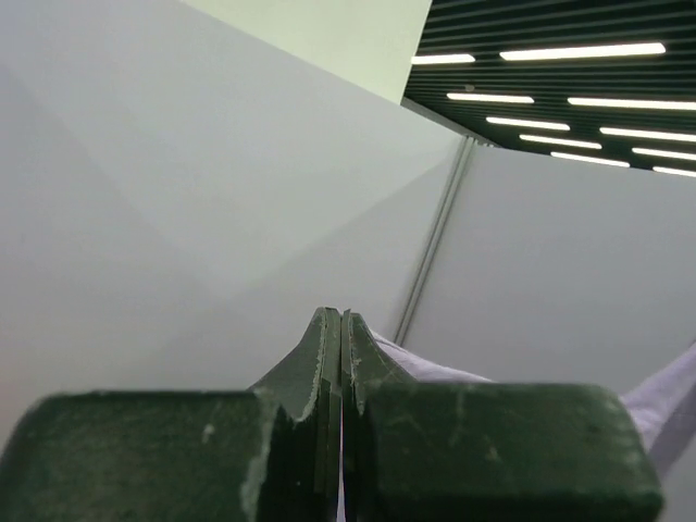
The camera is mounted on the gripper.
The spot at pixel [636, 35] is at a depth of 161.5 centimeters.
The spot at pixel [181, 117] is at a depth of 77.0 centimeters.
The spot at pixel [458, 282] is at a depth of 114.9 centimeters.
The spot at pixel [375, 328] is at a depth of 122.8 centimeters.
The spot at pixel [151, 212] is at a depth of 79.7 centimeters.
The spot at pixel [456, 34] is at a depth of 213.0 centimeters.
